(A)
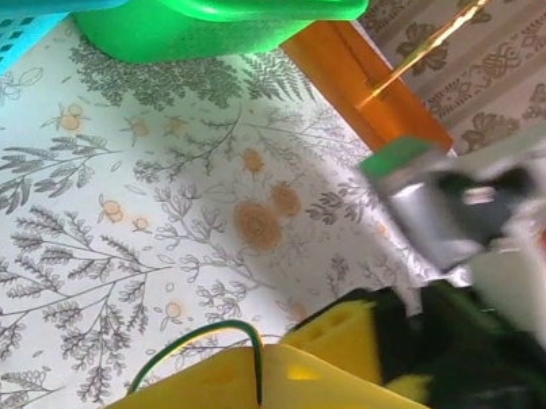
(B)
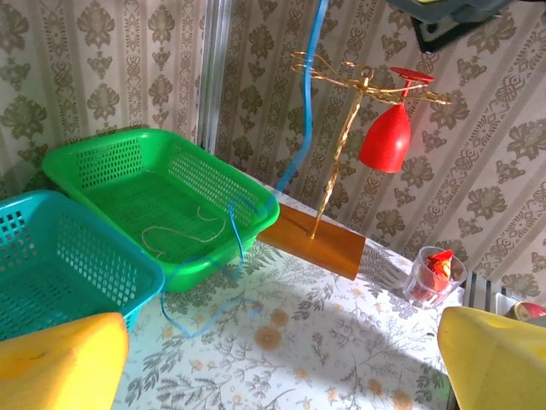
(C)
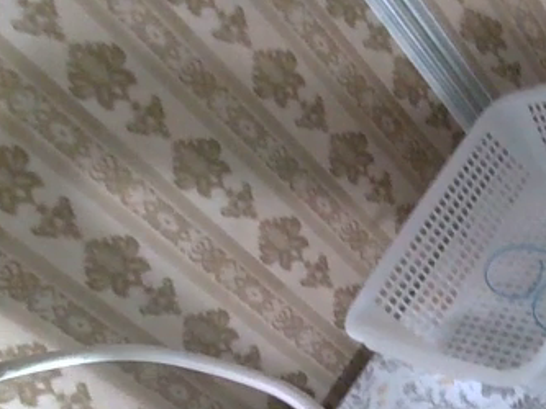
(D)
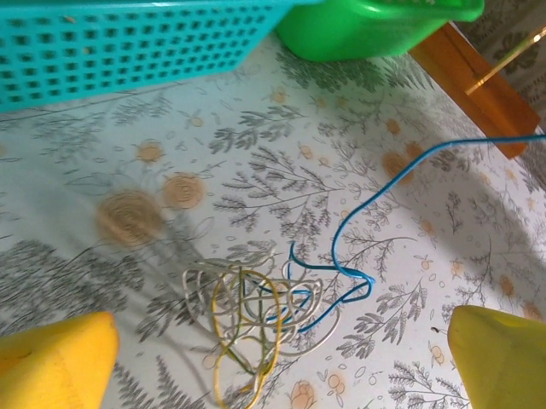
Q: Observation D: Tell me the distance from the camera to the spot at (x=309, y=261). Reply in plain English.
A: The scene depth at the spot at (x=309, y=261) is 10 inches.
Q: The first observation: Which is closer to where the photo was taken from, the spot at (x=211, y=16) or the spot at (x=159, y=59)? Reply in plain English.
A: Between the spot at (x=211, y=16) and the spot at (x=159, y=59), the lens is nearest to the spot at (x=211, y=16).
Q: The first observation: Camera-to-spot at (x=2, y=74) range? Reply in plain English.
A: In camera coordinates, the spot at (x=2, y=74) has a depth of 12 inches.
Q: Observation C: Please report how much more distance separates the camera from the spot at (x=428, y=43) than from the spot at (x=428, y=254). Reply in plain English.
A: Seen from the camera, the spot at (x=428, y=43) lies further off than the spot at (x=428, y=254) by about 5 inches.
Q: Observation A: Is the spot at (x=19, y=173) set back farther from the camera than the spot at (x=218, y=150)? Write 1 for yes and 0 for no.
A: 0
